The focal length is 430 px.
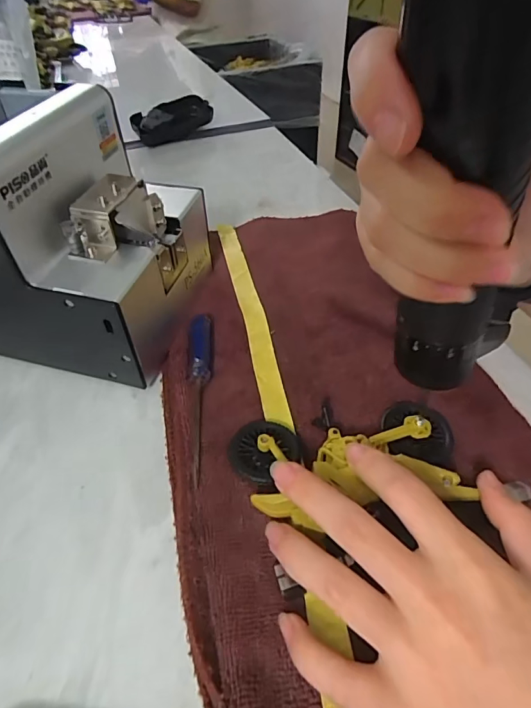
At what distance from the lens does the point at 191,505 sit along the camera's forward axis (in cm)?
23.0

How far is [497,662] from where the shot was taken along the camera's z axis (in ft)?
0.515

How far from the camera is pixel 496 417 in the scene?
0.256 meters

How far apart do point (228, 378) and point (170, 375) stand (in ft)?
0.127

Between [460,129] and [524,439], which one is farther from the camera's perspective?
[524,439]

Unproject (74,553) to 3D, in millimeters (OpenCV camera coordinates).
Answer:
(-95, 97, 224)

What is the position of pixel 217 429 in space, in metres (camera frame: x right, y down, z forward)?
(-0.028, 0.042, 0.255)

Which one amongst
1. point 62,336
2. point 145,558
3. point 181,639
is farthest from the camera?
point 62,336

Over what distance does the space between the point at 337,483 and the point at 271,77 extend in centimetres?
127.7

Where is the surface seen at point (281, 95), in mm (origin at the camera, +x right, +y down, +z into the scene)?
(47, -755, 1194)

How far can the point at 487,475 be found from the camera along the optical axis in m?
0.219

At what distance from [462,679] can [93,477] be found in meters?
0.190

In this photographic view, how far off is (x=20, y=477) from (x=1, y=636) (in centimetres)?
7.6

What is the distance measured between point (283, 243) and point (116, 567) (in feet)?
0.872

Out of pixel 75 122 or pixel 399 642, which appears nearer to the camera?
pixel 399 642

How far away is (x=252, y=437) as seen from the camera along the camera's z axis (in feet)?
0.814

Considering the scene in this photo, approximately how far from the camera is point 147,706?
0.180 metres

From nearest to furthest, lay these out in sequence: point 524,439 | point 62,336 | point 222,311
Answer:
point 524,439 < point 62,336 < point 222,311

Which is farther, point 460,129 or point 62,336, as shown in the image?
point 62,336

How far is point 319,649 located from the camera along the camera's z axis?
0.176m

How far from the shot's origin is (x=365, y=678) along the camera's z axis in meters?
0.168

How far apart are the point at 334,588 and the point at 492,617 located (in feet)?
0.178

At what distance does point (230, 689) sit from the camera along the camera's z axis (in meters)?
0.176
